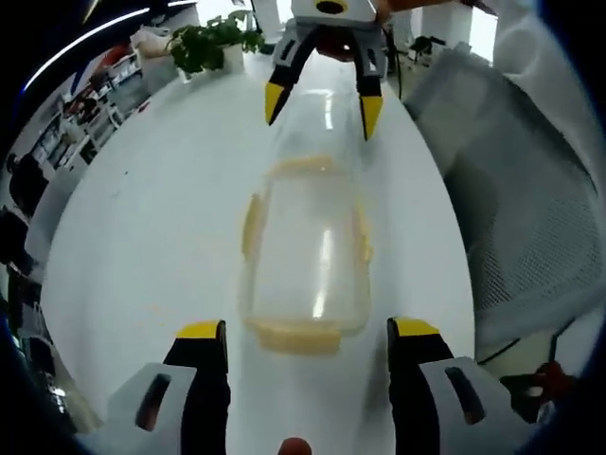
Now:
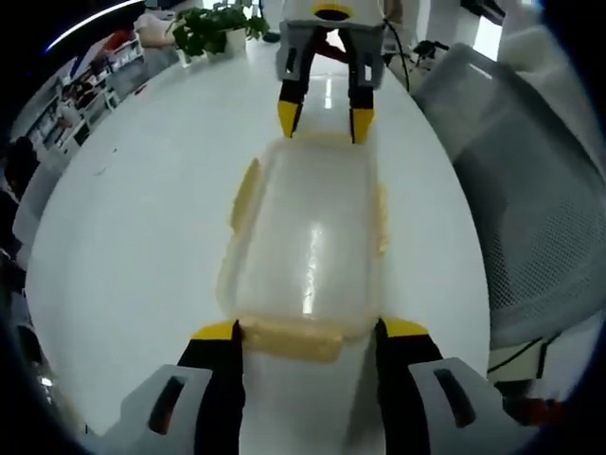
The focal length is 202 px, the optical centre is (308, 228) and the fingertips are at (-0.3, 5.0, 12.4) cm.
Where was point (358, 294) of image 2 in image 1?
[349, 296]
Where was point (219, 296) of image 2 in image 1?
[237, 304]
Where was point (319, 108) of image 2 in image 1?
[318, 127]
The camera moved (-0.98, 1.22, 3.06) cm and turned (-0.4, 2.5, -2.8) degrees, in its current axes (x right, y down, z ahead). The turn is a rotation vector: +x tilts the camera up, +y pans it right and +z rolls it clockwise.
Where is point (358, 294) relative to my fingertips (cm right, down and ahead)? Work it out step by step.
In image 1: (349, 296)
Lens distortion: small
Corrected for the turn = (349, 296) rotated by (0.4, -2.5, 2.8) degrees = (337, 296)
Parallax in x = 337 - 358 = -21 px
Pixels from centre = 337 - 308 = 29 px
Depth = (focal length · move right - pixels from centre · move ahead) / parallax = (202 · (-0.98) - 29 · 3.06) / (-21) = (-197.96 - 88.74) / (-21) = -286.7 / (-21) = 13.7 cm
Right of the camera ≈ 3.6 cm
Down from the camera ≈ 4.8 cm
From the fingertips = (right, down, depth) - fingertips = (3.6, 4.8, 13.7) - (-0.3, 5.0, 12.4) = (3.9, -0.2, 1.3) cm
Between the fingers? maybe
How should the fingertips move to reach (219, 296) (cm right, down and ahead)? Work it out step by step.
In image 1: (237, 304)
Lens distortion: too large to triangulate
Depth ≈ 13.3 cm
Right of the camera ≈ -6.6 cm
Down from the camera ≈ 5.0 cm
From the fingertips = (right, down, depth) - fingertips = (-6.6, 5.0, 13.3) - (-0.3, 5.0, 12.4) = (-6.3, 0.0, 0.9) cm
Between the fingers? no
